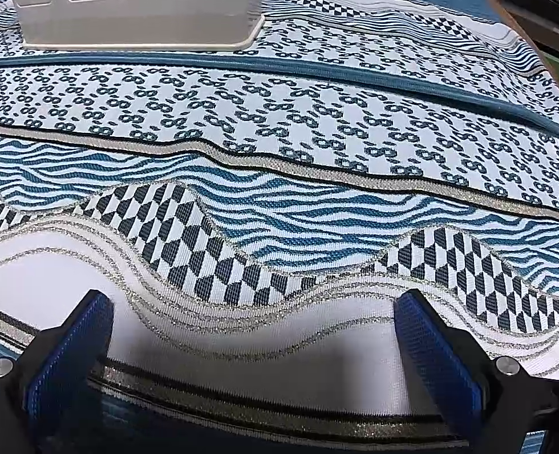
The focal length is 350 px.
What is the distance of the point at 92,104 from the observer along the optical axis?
167 millimetres

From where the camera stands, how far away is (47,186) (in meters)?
0.137

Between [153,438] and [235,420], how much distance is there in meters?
0.027

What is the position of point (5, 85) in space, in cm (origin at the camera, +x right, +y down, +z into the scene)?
(-19.3, -9.7, 17.8)

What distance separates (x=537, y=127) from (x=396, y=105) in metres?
0.105

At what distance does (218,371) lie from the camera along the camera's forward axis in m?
0.105

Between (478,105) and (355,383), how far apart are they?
6.80 inches

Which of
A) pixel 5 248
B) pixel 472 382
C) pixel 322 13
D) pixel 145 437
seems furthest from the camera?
pixel 322 13

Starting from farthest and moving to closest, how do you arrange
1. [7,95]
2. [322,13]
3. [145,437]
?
1. [322,13]
2. [7,95]
3. [145,437]

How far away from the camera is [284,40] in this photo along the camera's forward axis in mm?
197

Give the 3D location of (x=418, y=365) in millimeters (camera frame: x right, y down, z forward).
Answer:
(44, 44, 98)

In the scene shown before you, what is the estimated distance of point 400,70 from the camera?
0.596 feet

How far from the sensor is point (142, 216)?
133mm

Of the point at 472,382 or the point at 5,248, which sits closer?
the point at 472,382

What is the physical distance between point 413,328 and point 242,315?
5.6cm

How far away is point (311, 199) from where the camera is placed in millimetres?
141

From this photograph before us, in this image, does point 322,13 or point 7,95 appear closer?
point 7,95

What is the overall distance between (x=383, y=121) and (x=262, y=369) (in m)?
0.130

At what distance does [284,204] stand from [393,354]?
7.1 centimetres

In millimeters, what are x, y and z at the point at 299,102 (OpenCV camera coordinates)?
(10, -62, 168)

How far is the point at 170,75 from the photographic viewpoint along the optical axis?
0.180 metres

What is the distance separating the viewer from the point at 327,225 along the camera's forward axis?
0.442 ft

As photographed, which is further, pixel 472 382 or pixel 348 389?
pixel 348 389
